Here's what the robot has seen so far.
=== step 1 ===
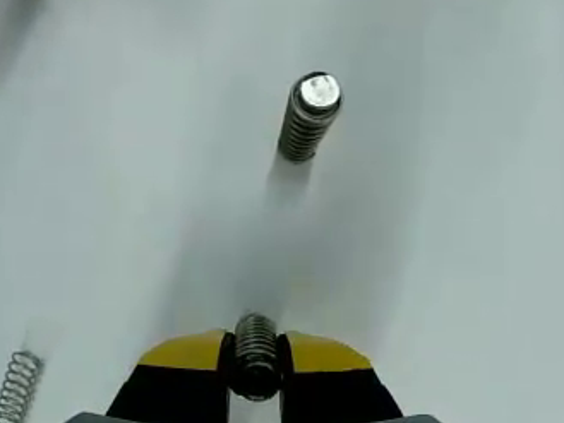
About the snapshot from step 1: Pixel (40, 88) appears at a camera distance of 14.5 cm.
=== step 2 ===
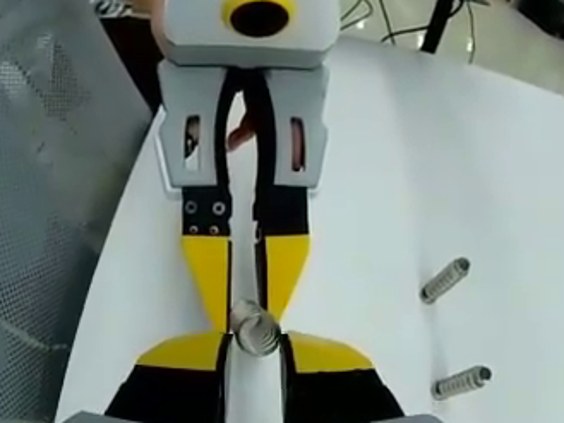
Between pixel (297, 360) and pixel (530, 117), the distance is 58.4 cm.
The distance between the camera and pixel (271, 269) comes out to 16.2 cm.
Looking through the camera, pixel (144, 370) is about 8.1 cm away.
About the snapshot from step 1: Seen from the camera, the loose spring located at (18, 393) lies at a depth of 12.4 cm.
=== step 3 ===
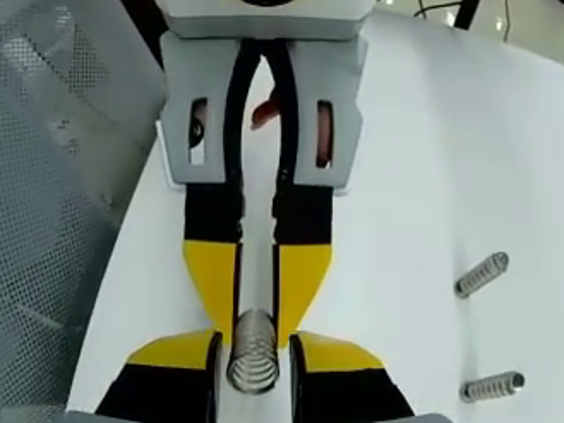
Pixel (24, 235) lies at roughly 21.3 cm from the camera.
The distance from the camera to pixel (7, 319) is 19.5 cm.
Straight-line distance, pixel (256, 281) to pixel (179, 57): 16.3 cm.
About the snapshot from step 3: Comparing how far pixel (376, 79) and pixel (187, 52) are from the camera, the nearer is pixel (187, 52).
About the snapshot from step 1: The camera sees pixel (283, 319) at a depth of 14.4 cm.
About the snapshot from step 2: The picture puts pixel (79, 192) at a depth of 28.1 cm.
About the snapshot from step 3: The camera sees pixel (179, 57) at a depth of 13.0 cm.
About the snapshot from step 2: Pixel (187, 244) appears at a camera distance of 15.9 cm.
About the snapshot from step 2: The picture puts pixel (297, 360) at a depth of 9.6 cm.
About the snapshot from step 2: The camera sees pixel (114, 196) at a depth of 31.8 cm.
